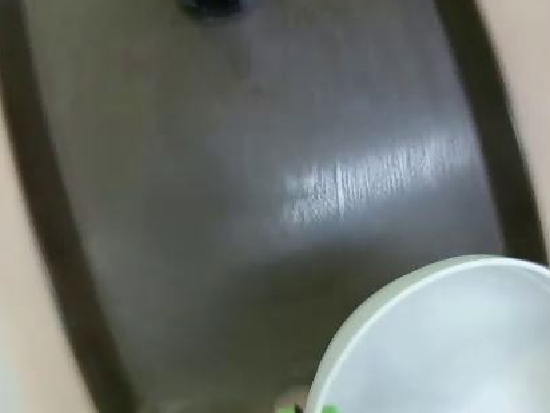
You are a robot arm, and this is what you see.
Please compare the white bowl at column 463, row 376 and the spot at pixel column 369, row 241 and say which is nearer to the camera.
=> The white bowl at column 463, row 376 is the nearer one.
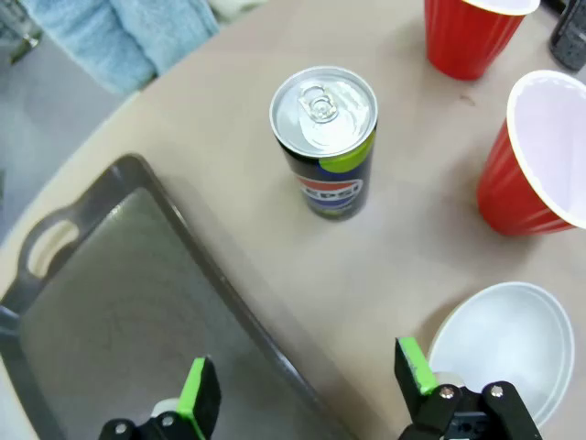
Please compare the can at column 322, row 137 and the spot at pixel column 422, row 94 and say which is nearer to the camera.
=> The can at column 322, row 137 is the nearer one.
